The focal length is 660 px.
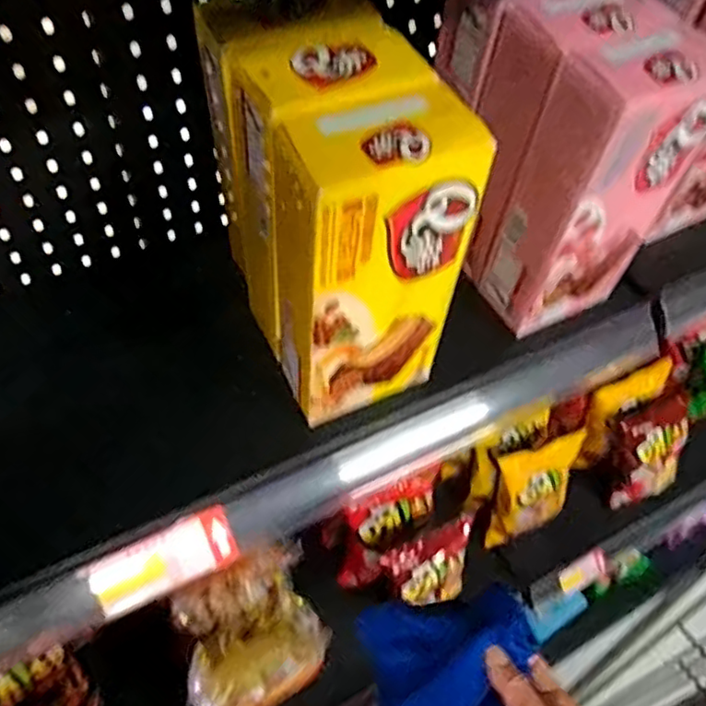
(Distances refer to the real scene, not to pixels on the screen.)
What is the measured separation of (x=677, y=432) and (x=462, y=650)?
2.413 ft

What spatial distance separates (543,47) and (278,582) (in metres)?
0.703

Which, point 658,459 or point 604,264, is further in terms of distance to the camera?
point 658,459

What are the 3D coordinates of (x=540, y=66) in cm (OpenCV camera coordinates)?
(12.2, -18.7, 43.1)

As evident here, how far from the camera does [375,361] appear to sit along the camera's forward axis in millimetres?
468

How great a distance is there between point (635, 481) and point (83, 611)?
0.899m

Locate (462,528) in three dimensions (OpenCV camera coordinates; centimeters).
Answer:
(14.8, 23.8, 89.6)

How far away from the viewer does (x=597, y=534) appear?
1106 millimetres

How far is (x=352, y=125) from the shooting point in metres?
0.348

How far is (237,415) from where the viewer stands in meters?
0.717

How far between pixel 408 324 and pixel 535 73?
7.32 inches

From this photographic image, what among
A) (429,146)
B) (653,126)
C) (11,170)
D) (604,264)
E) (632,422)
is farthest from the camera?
(632,422)

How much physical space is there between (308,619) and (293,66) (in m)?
0.680

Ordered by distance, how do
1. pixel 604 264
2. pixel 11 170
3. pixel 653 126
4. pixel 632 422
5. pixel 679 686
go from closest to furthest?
pixel 653 126, pixel 11 170, pixel 604 264, pixel 679 686, pixel 632 422

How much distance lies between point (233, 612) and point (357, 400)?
0.469 metres

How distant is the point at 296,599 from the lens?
2.794 feet

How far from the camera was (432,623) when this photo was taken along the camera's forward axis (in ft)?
1.669

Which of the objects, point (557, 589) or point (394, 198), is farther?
point (557, 589)

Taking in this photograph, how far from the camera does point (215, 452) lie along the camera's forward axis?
0.728m

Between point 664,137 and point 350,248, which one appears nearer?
point 350,248

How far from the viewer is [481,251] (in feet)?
1.844

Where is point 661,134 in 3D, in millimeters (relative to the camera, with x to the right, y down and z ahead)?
(196, -139, 420)

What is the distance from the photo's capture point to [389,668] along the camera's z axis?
0.502 metres
